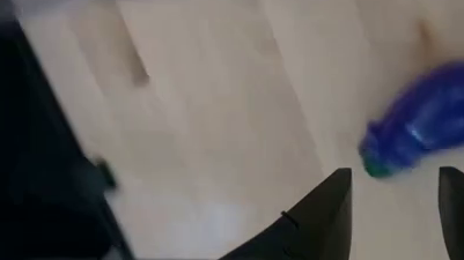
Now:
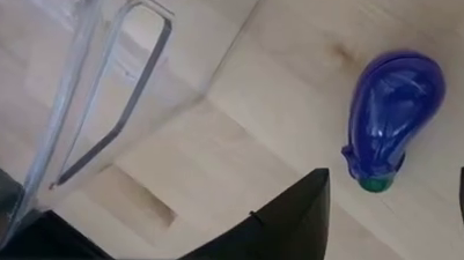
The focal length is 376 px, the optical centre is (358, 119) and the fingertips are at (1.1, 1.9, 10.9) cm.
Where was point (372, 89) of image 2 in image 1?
[440, 89]
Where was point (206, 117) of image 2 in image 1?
[245, 9]
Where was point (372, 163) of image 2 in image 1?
[391, 151]
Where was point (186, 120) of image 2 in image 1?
[222, 0]
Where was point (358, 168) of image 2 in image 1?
[375, 147]
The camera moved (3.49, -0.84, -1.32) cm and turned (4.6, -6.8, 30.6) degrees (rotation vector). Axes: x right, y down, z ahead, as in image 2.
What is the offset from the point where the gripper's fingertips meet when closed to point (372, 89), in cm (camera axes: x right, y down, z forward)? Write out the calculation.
Match in image 1: (440, 89)
Lens distortion: small
With the camera's turn undone = (440, 89) rotated by (-4.6, 6.8, -30.6) degrees = (466, 67)
Parallax in x = 466 - 372 = 94 px
Pixels from centre = 466 - 358 = 108 px
Depth = (focal length · move right - pixels from centre · move ahead) / parallax = (376 · 3.49 - 108 · (-1.32)) / 94 = (1312.24 - (-142.56)) / 94 = 1454.8 / 94 = 15.5 cm
Right of the camera = (x - centre x) · depth / focal length = (372 - 358) · 15.5 / 376 = 0.6 cm
Down from the camera = (y - centre y) · depth / focal length = (89 - 119) · 15.5 / 376 = -1.2 cm
From the fingertips = (right, down, depth) - fingertips = (0.6, -1.2, 15.5) - (1.1, 1.9, 10.9) = (-0.5, -3.1, 4.6) cm
Between the fingers? no
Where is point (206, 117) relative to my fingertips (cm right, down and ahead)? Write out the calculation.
Match in image 1: (245, 9)
Lens distortion: small
With the camera's turn undone = (245, 9) rotated by (-4.6, 6.8, -30.6) degrees = (261, 100)
Parallax in x = 261 - 206 = 55 px
Pixels from centre = 261 - 358 = -97 px
Depth = (focal length · move right - pixels from centre · move ahead) / parallax = (376 · 3.49 - (-97) · (-1.32)) / 55 = (1312.24 - 128.04) / 55 = 1184.2 / 55 = 21.5 cm
Right of the camera = (x - centre x) · depth / focal length = (206 - 358) · 21.5 / 376 = -8.7 cm
Down from the camera = (y - centre y) · depth / focal length = (117 - 119) · 21.5 / 376 = -0.1 cm
From the fingertips = (right, down, depth) - fingertips = (-8.7, -0.1, 21.5) - (1.1, 1.9, 10.9) = (-9.8, -2.0, 10.6) cm
Between the fingers? no
